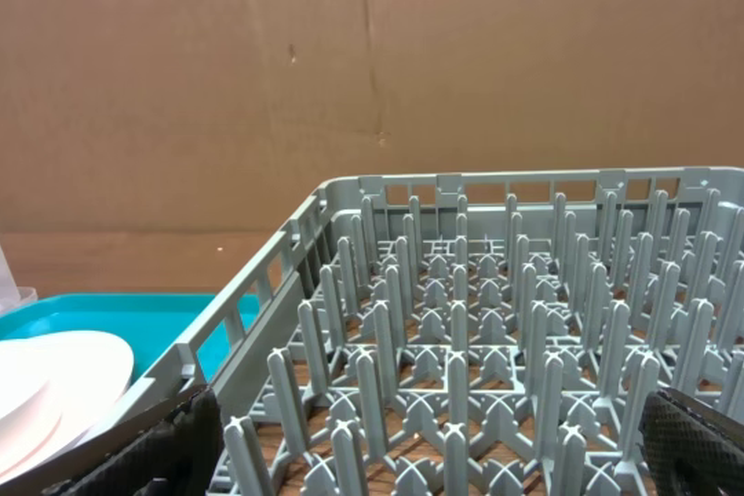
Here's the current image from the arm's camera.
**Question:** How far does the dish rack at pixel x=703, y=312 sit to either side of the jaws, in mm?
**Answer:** 172 right

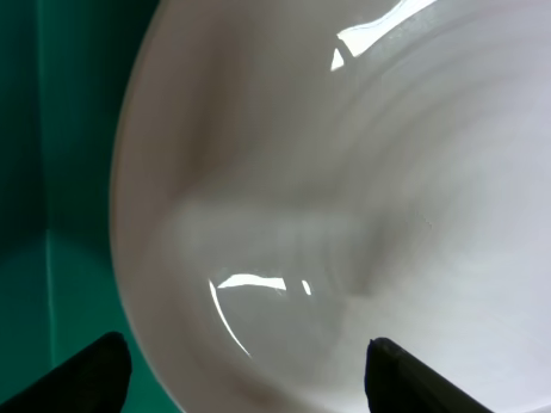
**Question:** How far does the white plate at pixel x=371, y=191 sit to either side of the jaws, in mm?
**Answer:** 31 right

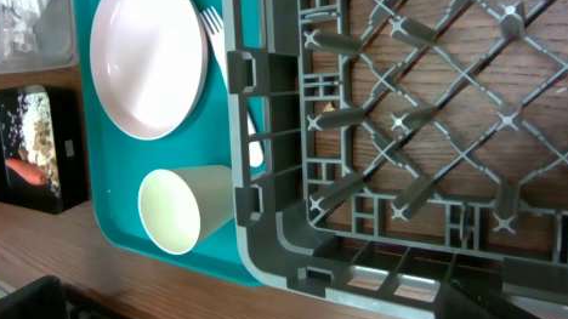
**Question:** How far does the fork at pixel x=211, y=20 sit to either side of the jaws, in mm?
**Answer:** 42 left

